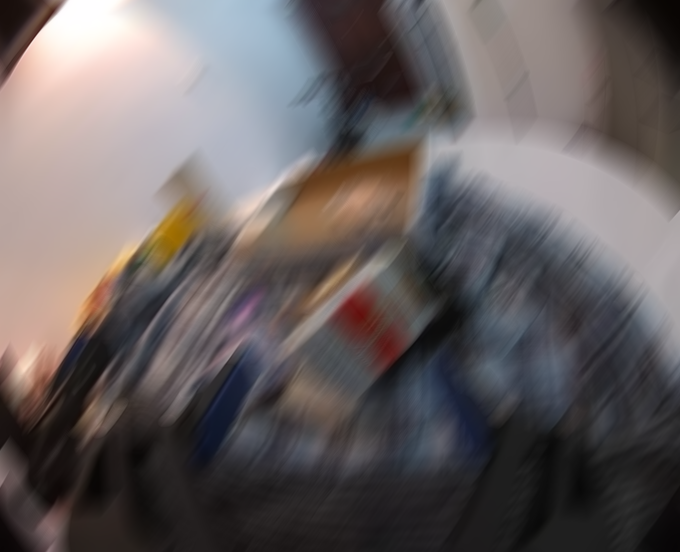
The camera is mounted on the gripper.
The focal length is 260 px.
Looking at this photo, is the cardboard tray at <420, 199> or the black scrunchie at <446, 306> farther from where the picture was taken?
the cardboard tray

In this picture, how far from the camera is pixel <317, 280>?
28 cm

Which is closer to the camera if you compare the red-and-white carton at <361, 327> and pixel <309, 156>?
the red-and-white carton at <361, 327>

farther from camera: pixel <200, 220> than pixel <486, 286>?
yes

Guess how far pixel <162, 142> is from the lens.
78 cm

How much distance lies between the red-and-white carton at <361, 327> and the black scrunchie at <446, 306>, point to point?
7 cm

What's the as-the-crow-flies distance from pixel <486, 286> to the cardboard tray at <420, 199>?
10 cm

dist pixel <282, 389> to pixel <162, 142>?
111 cm

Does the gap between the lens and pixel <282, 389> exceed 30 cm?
no

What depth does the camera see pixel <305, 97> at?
207 cm

